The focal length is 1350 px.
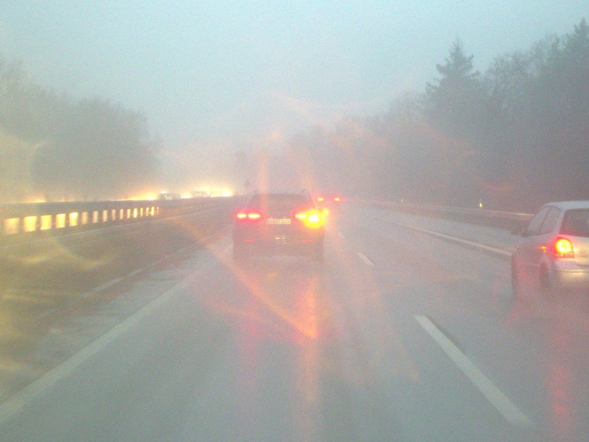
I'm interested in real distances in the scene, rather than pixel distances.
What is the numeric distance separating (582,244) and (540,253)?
52 centimetres

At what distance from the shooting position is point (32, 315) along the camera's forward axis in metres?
13.5

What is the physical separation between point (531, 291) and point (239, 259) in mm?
10446

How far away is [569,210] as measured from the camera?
16.1 m

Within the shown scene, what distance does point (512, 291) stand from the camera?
16.1m

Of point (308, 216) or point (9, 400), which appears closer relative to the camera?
point (9, 400)

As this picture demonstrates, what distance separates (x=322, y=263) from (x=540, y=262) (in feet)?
32.4

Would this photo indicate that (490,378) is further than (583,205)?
No

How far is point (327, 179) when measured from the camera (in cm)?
2581

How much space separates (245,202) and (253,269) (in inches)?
51.3

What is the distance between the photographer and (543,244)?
1627 cm

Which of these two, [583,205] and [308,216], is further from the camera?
[308,216]

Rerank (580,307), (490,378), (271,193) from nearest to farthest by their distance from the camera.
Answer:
(490,378) < (580,307) < (271,193)

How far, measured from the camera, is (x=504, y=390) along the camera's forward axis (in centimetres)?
1024

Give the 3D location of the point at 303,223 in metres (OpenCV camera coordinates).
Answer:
(0.18, 0.04, 25.93)

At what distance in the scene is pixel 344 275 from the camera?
25.7 meters

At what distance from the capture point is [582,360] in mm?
16169

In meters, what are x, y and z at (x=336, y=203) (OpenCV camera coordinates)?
(0.81, -0.34, 25.92)

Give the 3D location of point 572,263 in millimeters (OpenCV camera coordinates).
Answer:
(3358, 512, 16192)

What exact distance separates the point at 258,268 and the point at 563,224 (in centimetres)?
1057

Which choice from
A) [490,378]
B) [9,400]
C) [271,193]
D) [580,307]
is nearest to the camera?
[9,400]

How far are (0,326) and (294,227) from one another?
1287 cm

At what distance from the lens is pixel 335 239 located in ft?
84.7
